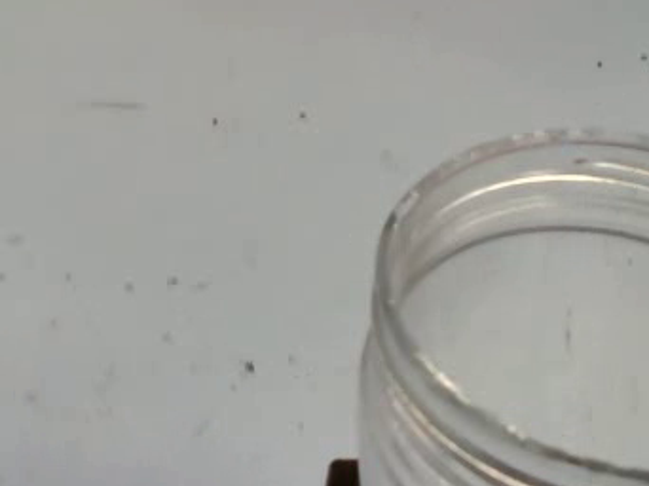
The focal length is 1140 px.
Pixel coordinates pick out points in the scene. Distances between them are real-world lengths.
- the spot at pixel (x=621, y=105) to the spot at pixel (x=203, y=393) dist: 27.8 centimetres
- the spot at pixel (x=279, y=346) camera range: 45.8 centimetres
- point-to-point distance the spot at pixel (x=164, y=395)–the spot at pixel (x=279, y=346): 5.2 centimetres
